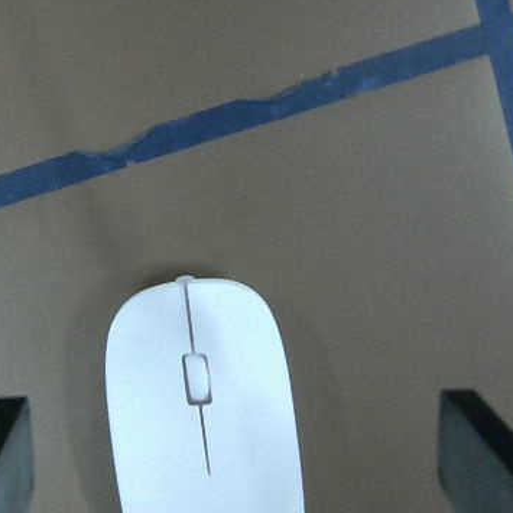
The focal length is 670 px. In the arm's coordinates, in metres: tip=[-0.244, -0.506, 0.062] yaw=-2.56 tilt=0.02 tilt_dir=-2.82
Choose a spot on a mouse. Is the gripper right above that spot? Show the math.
Mouse: pixel (201, 418)
Spot straight below the gripper: (217, 338)
Gap right in the picture: about -0.005 m
Gap up in the picture: about -0.024 m
Picture right, in the arm's axes = (cos(yaw), sin(yaw)) = (cos(-2.56), sin(-2.56)) = (-0.836, -0.549)
Picture up, in the arm's axes = (-sin(yaw), cos(yaw)) = (0.549, -0.836)
Move = gap right * picture right + gap up * picture up = -0.005 * (-0.836, -0.549) + (-0.024) * (0.549, -0.836) = (-0.009, 0.023) m
New position = tip + move = (-0.244, -0.506) + (-0.009, 0.023) = (-0.253, -0.483) m
Length of the move = sqrt((-0.009)^2 + 0.023^2) = 0.025 m
Lined up (within 0.02 m)? 0.025 >= 0.02, so no
